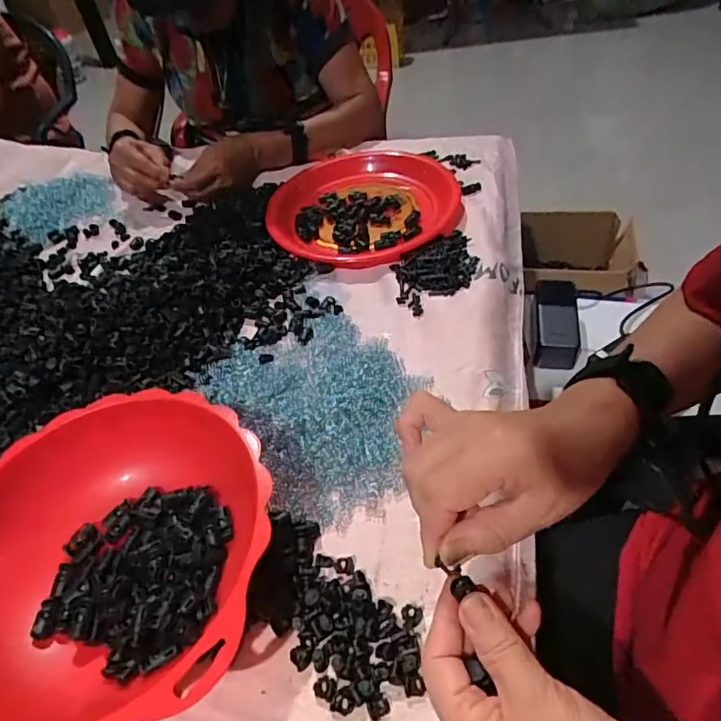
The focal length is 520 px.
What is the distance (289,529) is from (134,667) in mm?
133

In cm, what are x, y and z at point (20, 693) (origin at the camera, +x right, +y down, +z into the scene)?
(-21.3, 20.8, 32.5)

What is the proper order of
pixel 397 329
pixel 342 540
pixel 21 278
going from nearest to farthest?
1. pixel 342 540
2. pixel 397 329
3. pixel 21 278

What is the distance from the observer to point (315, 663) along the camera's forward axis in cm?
34.5

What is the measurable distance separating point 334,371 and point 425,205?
0.325 m

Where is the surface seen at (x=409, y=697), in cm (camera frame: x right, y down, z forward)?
(3.1, 21.3, 32.8)

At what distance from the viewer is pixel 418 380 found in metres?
0.505

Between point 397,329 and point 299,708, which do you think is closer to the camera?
point 299,708

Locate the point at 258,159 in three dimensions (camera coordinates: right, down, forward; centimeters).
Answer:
(-16.1, -31.6, 81.5)

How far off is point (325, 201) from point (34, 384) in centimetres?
44.2

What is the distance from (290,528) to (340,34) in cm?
84.8

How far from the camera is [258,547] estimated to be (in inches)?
13.24

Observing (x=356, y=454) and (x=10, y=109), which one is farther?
(x=10, y=109)

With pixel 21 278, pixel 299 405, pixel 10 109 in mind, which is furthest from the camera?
pixel 10 109

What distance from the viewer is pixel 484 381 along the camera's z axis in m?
0.492

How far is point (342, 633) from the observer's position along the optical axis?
0.354 meters

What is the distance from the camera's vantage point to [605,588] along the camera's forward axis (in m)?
0.412

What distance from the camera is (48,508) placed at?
421 millimetres

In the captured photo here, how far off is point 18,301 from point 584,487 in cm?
68.2

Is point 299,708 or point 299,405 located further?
point 299,405

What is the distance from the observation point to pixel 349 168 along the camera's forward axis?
2.610ft

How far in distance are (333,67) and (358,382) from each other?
0.702 m

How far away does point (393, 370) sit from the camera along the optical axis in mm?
511
